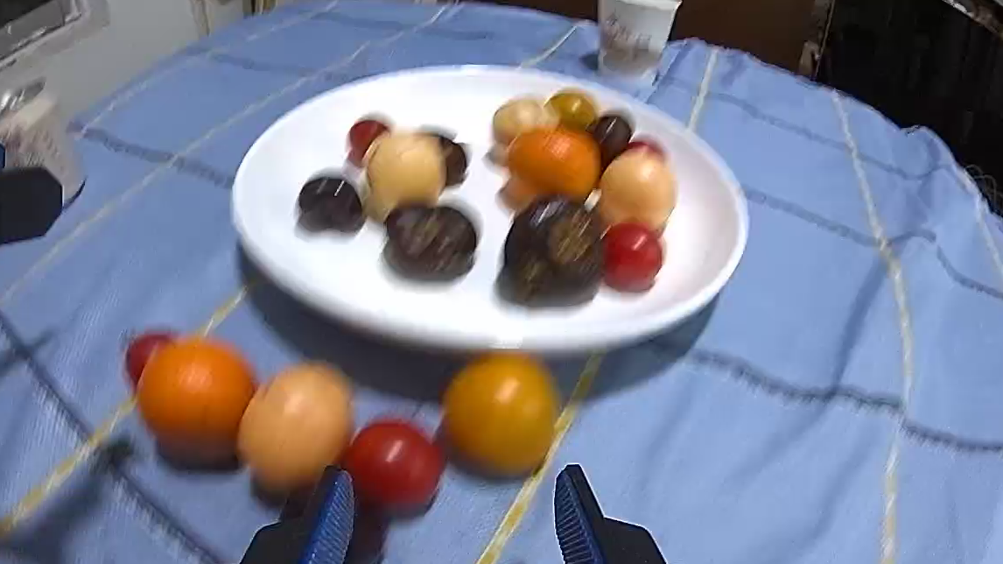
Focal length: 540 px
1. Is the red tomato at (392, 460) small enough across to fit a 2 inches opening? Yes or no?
Yes
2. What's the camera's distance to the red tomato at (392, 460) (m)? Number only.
0.159
